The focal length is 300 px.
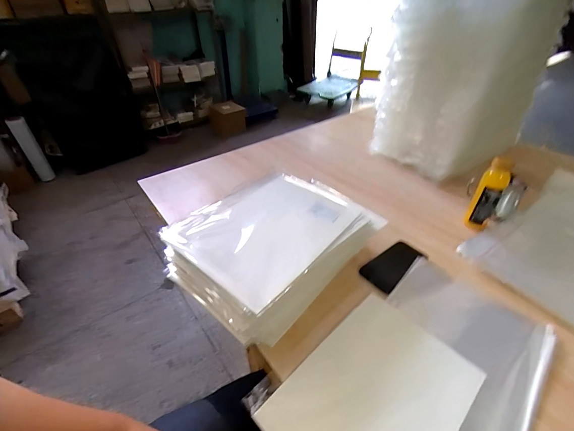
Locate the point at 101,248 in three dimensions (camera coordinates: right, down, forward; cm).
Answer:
(-105.6, 18.8, 170.6)

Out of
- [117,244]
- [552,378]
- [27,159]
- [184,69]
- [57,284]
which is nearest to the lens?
[552,378]

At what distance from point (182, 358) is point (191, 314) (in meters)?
0.200

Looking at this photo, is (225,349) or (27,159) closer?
(225,349)

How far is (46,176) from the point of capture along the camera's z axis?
202.8 cm

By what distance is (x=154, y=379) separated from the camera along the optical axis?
1.217 metres

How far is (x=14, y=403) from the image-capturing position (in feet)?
0.786

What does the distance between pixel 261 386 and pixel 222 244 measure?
22.6cm

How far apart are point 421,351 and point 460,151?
0.585m

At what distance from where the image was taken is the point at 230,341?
4.197ft

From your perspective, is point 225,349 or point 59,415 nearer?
point 59,415

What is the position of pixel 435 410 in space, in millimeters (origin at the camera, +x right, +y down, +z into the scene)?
(209, 275, 423)

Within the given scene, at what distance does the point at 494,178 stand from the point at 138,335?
4.765 ft

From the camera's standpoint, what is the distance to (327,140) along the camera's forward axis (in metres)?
1.018

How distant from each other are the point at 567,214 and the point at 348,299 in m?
0.565

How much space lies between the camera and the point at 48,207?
77.97 inches

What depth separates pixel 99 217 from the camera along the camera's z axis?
2.004 meters

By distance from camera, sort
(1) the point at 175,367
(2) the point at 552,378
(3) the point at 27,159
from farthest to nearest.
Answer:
(3) the point at 27,159
(1) the point at 175,367
(2) the point at 552,378

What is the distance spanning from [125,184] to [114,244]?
53.1cm

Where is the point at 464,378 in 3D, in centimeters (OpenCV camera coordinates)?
(27.1, 24.9, 45.7)

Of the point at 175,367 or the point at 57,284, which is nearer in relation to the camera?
the point at 175,367

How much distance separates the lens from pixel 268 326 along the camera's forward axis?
462mm

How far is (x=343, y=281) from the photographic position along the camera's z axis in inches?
24.55
